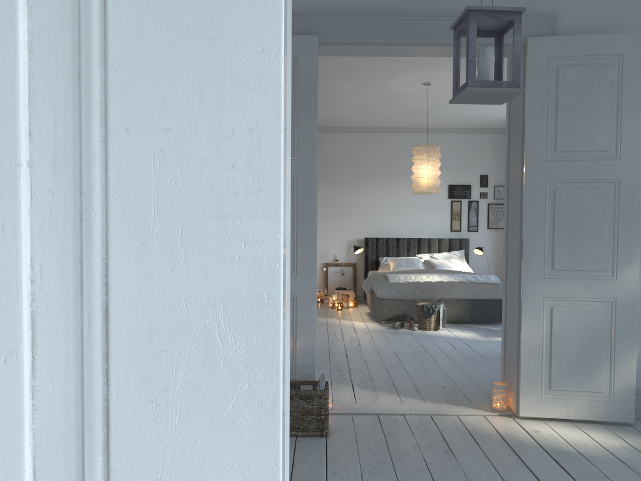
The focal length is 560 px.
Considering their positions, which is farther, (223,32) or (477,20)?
(477,20)

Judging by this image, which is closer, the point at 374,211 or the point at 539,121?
the point at 539,121

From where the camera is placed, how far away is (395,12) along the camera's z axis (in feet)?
11.1

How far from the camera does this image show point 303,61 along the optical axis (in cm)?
336

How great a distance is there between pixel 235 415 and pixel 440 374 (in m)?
4.36

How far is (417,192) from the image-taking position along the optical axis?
6192mm

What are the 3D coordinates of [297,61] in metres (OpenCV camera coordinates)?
(-0.14, -1.15, 3.37)

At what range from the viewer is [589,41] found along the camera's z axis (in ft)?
10.9

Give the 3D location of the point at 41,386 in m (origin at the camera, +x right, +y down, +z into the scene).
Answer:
(-0.20, 0.10, 0.40)

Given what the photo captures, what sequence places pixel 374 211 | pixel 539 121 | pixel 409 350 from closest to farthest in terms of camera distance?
pixel 539 121 < pixel 409 350 < pixel 374 211

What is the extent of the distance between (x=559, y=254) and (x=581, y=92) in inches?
38.6

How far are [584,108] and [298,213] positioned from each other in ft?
6.00

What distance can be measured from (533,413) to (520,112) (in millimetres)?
1879

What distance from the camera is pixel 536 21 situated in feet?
11.1

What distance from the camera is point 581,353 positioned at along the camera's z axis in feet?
11.1

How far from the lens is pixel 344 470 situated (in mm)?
2715

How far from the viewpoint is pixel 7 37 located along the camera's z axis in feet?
1.26

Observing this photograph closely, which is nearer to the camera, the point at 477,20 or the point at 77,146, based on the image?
the point at 77,146

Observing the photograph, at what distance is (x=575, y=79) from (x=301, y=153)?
5.59ft

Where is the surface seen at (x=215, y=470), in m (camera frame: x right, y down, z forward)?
(-0.07, 0.16, 0.39)

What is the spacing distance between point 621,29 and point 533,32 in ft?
1.84

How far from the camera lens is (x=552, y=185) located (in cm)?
338

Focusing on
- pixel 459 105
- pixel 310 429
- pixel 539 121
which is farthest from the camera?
pixel 459 105
